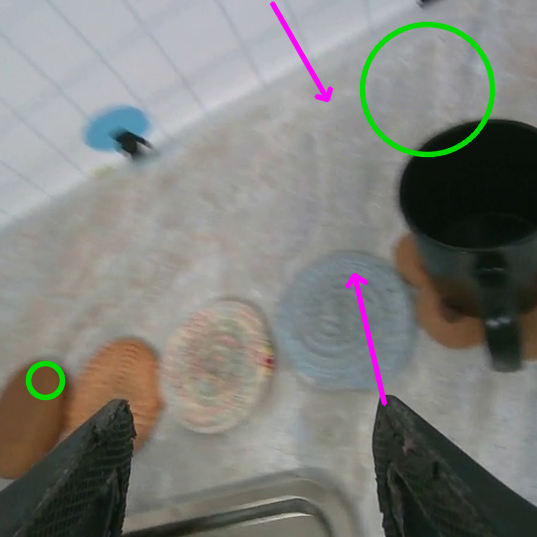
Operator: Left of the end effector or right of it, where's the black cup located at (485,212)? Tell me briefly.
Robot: The answer is right.
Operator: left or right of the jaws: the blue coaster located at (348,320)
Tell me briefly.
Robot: Looks like right.
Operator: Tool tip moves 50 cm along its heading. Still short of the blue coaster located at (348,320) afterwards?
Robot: No
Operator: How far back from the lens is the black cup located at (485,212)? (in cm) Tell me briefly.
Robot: 30.7 cm or so.
